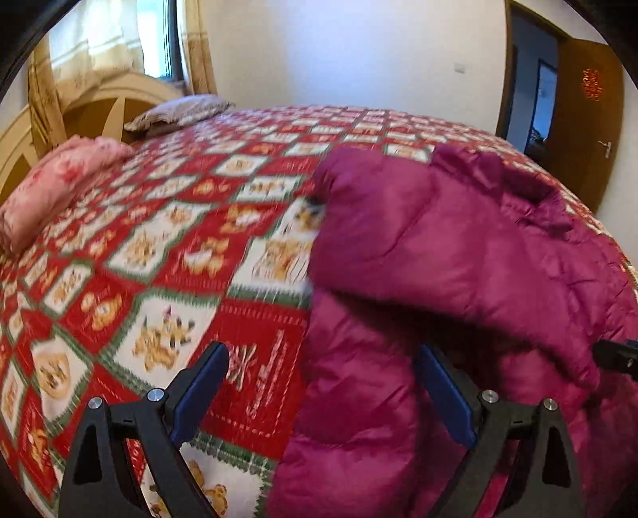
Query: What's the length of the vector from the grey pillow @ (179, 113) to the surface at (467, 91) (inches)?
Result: About 84.5 in
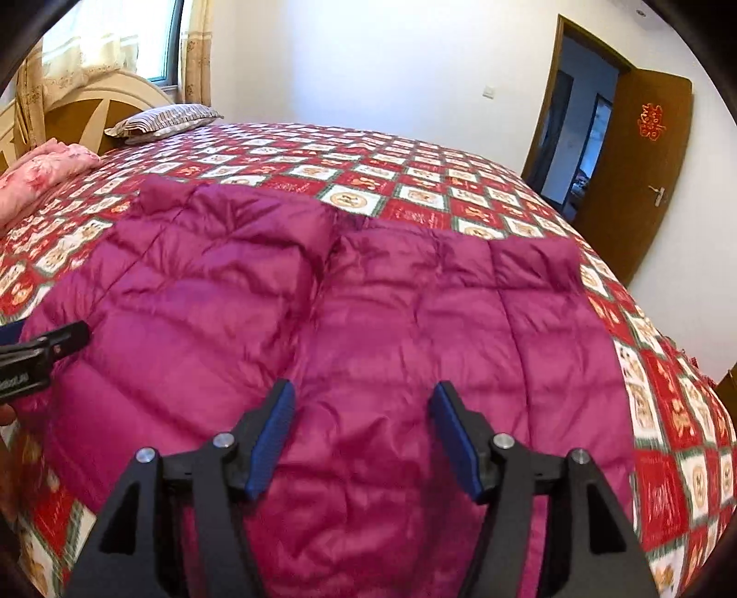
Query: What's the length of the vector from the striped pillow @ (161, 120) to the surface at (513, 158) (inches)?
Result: About 92.0 in
